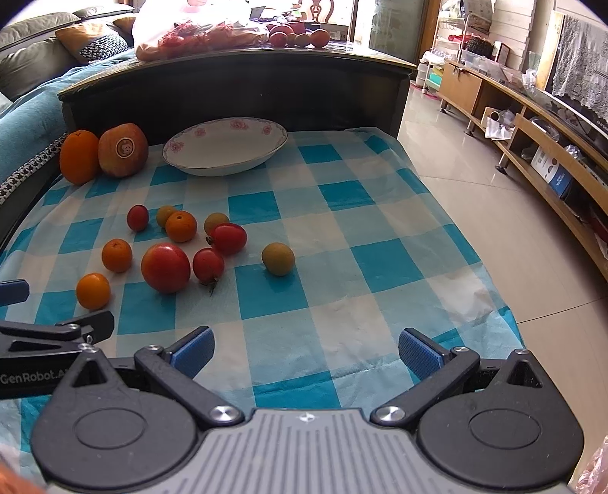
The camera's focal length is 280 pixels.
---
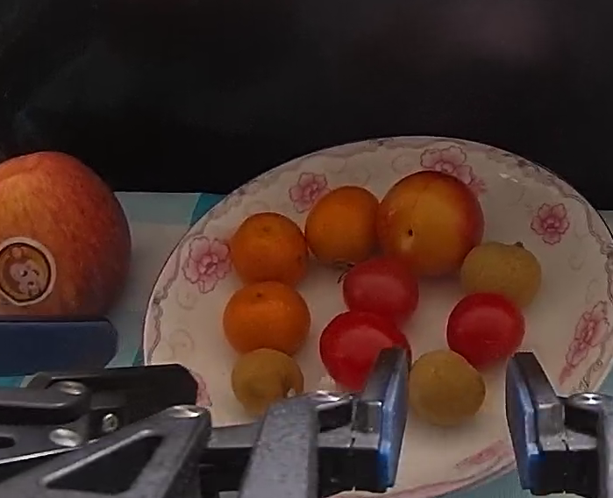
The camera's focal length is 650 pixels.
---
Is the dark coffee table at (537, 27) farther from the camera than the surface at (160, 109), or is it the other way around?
the surface at (160, 109)

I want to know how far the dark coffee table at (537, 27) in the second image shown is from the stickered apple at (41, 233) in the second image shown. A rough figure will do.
approx. 0.21 meters

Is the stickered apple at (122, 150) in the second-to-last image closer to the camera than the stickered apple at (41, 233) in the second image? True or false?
false

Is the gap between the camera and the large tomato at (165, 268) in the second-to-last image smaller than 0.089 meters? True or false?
false

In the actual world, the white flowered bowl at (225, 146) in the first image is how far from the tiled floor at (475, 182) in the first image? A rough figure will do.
approx. 0.98 meters

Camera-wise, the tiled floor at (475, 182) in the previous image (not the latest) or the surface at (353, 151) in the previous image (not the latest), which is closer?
the surface at (353, 151) in the previous image (not the latest)

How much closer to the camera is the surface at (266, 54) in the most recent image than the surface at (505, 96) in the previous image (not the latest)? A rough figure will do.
0.70 meters

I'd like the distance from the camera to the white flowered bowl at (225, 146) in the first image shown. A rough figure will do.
approx. 0.40 meters

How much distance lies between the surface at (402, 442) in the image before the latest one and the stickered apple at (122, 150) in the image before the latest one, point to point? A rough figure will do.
approx. 0.42 meters

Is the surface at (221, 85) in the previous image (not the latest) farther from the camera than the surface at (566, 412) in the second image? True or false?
true

